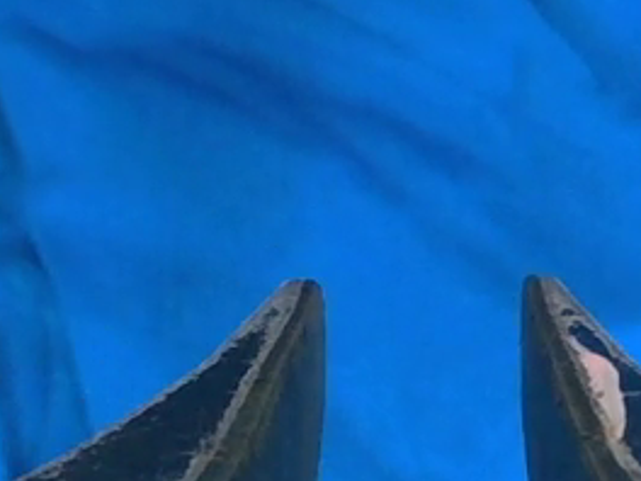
range to the surface at (304,368) (millimetres):
118
est. distance the surface at (481,317) to the surface at (387,389) (millimetres):
25
range to the surface at (234,163) (millimetres):
201
camera-to-surface at (57,54) distance (millimetres):
192
